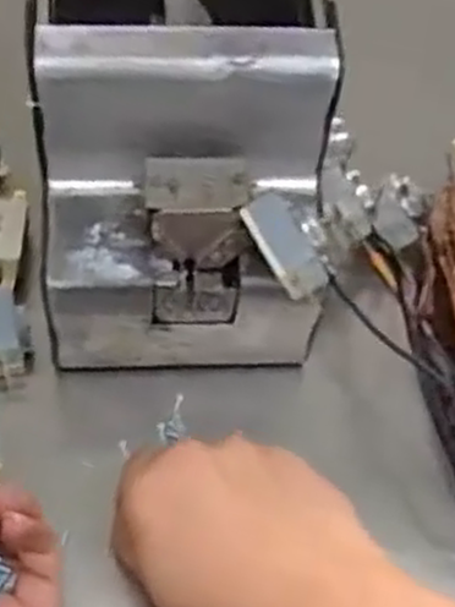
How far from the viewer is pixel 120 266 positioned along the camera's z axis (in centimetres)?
40.3

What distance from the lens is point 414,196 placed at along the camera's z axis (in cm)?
49.5

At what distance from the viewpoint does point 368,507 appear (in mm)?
474

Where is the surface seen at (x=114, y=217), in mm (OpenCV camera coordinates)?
(-50, -37, 417)

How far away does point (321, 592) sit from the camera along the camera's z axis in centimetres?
32.5

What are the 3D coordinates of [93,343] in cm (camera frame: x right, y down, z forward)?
(-6.2, 1.9, 43.3)

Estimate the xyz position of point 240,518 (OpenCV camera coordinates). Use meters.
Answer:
(0.005, 0.081, 0.349)

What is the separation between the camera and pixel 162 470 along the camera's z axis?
14.39 inches

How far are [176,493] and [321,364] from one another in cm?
18.4

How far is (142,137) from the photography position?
40.4 cm

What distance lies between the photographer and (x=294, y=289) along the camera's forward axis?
0.387m

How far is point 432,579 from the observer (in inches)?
17.99

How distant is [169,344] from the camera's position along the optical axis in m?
0.444

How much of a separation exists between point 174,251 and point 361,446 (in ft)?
0.536
